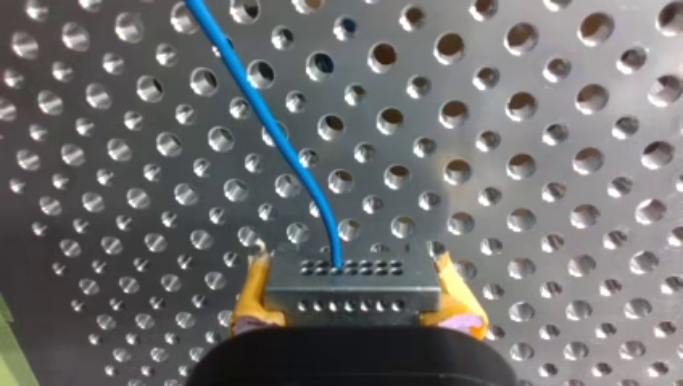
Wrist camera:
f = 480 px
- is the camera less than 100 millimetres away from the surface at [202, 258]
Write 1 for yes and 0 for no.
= 0
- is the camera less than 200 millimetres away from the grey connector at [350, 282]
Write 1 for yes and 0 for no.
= 1
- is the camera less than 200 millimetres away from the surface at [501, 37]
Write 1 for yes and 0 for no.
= 1
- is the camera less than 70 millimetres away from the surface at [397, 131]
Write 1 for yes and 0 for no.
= 0
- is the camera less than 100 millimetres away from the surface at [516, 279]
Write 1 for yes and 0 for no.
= 0
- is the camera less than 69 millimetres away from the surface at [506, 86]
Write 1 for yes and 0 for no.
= 0
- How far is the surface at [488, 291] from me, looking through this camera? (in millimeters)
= 186
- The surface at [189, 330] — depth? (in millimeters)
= 217
